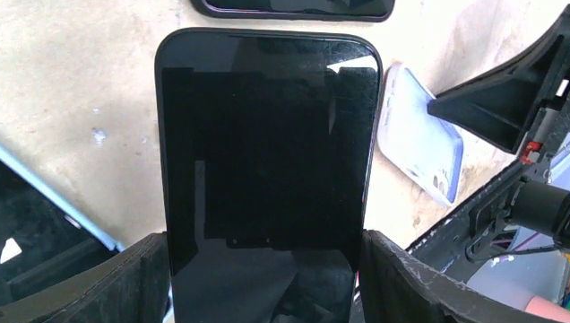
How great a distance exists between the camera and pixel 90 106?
0.184 m

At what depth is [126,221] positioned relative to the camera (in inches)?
8.24

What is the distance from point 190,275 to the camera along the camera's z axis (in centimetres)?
14.0

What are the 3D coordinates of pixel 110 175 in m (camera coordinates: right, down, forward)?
(-0.090, 0.007, 0.197)

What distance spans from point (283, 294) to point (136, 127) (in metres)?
0.115

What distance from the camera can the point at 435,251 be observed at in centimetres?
43.6

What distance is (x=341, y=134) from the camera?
4.98 inches

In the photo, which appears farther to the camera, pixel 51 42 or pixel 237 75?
pixel 51 42

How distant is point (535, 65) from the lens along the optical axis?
0.863 ft

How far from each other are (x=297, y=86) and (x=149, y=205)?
132 mm

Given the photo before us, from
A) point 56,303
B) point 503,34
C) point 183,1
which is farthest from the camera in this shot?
point 503,34

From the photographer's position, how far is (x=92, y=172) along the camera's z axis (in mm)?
192

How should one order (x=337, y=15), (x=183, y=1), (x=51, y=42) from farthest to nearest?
1. (x=337, y=15)
2. (x=183, y=1)
3. (x=51, y=42)

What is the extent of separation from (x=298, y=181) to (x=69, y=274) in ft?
0.435

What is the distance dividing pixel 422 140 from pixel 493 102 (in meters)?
0.069

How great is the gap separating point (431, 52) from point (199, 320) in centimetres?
28.8

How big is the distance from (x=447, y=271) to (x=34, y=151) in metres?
0.448

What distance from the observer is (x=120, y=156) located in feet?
0.651

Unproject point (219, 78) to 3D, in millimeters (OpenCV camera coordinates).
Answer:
(-20, -25, 120)

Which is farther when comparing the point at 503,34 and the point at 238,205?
the point at 503,34

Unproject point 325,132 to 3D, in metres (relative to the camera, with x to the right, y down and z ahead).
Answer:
(0.013, -0.009, 0.126)

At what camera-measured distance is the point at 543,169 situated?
1.801ft

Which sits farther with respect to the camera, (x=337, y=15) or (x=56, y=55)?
(x=337, y=15)
